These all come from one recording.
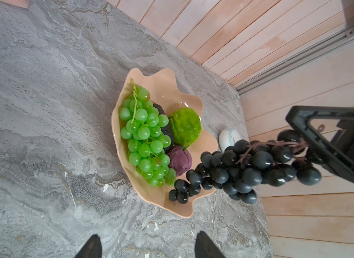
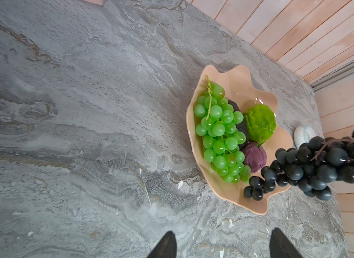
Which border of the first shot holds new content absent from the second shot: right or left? right
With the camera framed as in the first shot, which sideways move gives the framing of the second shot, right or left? left
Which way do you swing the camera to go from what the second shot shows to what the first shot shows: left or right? right
